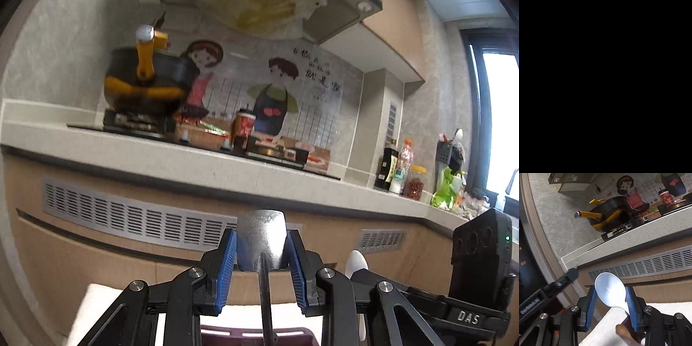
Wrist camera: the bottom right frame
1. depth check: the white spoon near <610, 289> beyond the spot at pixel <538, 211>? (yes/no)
No.
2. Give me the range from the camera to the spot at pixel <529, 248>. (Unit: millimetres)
Approximately 1753 millimetres.
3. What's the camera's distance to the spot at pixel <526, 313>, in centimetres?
Approximately 9.4 centimetres.
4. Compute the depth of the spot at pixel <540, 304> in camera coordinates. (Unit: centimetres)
It's about 10.6 centimetres away.
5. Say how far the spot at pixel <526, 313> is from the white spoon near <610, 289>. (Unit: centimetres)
I get 12.1 centimetres.
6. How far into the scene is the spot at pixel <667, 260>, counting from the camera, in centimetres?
Close to 31.3 centimetres.
